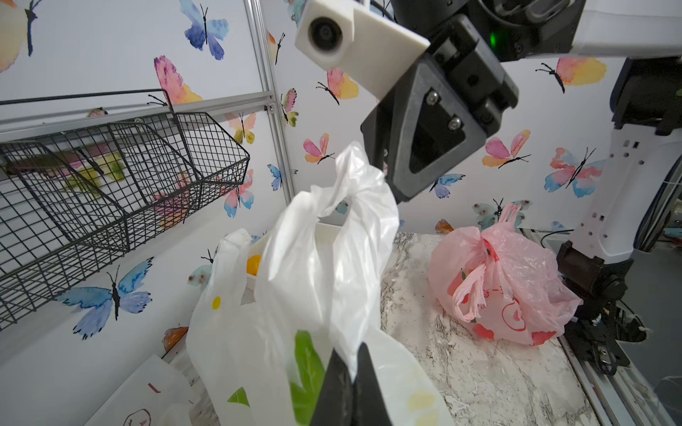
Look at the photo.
Estimate the camera's range to point (553, 317). Use inches. No need to be exact. -> 15 inches
Camera distance of point (248, 74) in inches? No need to be exact. -> 27 inches
If you measured from the camera, how much farther would point (586, 289) be than point (306, 36) in inches? No need to be exact. -> 11 inches
What's the z-distance of point (97, 387) from the camera in inches? No need to be exact. -> 15 inches
Estimate the real-world distance between point (97, 387) and point (306, 36). Use inches. No need to be exact. -> 23 inches
How far away does point (541, 140) sit from the point where this was shot in inches? No need to be exact. -> 25 inches
is the camera less than 9 inches away from point (192, 119)
(Y/N) -> N
how far apart point (586, 289) and point (248, 74)
Use inches. No need to be exact. -> 35 inches
